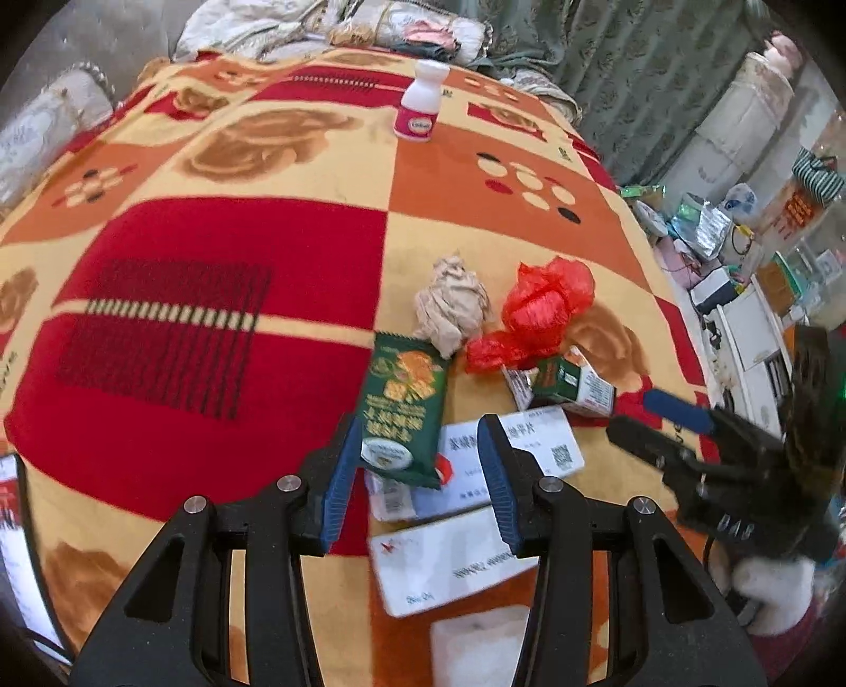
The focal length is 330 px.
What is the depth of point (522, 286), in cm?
20.8
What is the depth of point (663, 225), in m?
1.429
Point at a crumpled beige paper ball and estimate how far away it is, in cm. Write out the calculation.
Location: (452, 307)
Opposite edges: (426, 288), (482, 331)
Size in the image = √((482 − 426)² + (331 − 288)²) = 71 px
Physical size ≈ 4.4 cm
Distance from the camera = focal length × physical size / size in the image = 330 × 4.4 / 71 = 20.5 cm
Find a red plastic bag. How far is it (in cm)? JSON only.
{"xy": [540, 312], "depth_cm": 20.0}
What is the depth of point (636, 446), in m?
0.137
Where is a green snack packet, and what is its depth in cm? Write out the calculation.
Location: (407, 412)
Opposite edges: (358, 407), (443, 412)
Size in the image = √((443 − 358)² + (412 − 407)²) = 85 px
Physical size ≈ 4.3 cm
Distance from the camera = focal length × physical size / size in the image = 330 × 4.3 / 85 = 16.7 cm
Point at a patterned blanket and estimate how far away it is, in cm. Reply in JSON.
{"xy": [212, 328], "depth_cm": 17.5}
